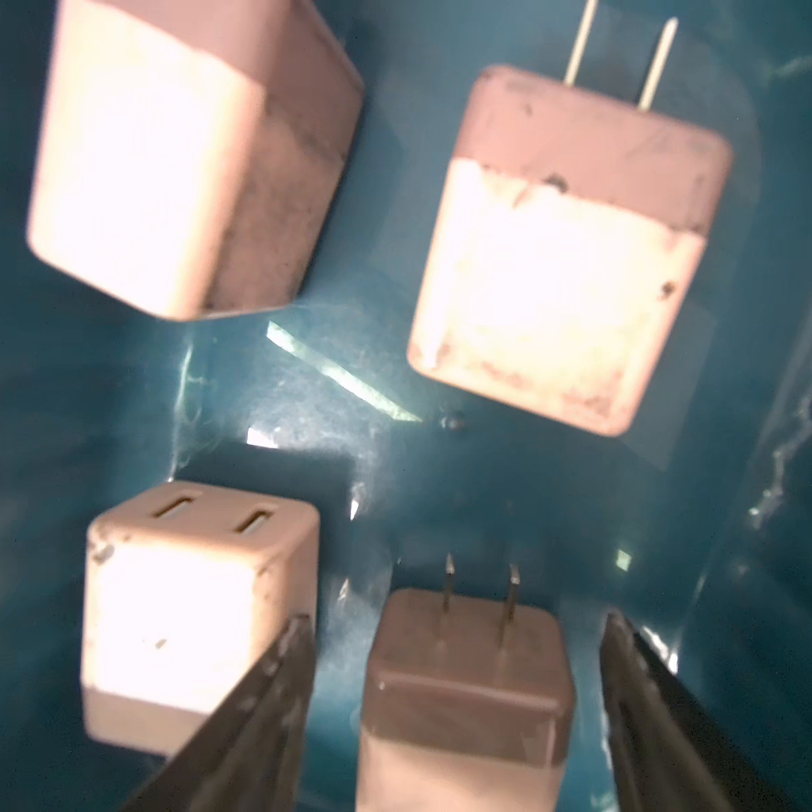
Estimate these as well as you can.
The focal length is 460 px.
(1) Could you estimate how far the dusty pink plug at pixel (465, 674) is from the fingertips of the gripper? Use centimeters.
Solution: 0.8 cm
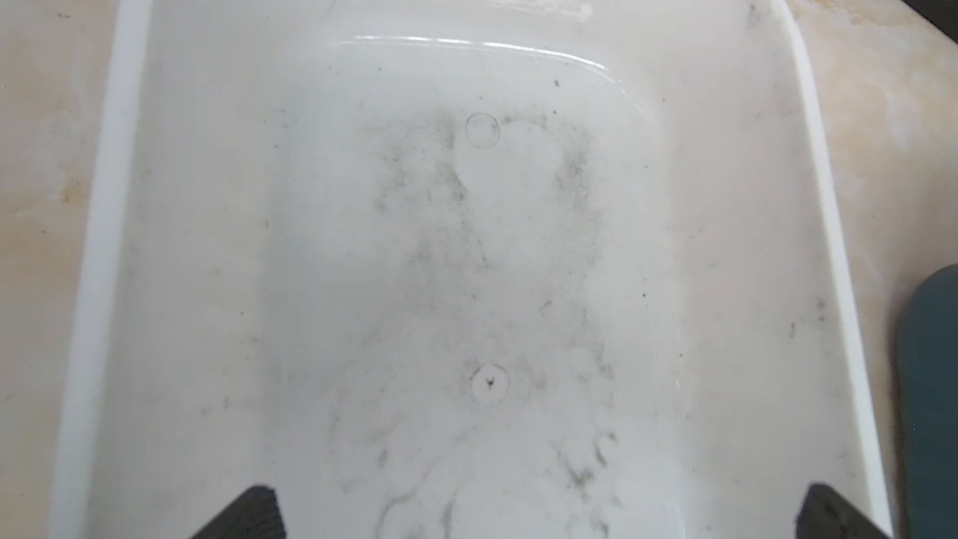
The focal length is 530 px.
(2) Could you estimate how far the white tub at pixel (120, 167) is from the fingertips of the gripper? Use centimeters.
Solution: 9.6 cm
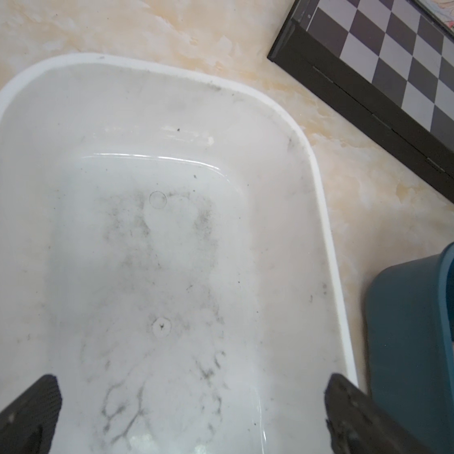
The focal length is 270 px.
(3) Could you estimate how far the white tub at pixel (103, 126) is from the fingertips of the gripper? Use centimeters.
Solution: 14.7 cm
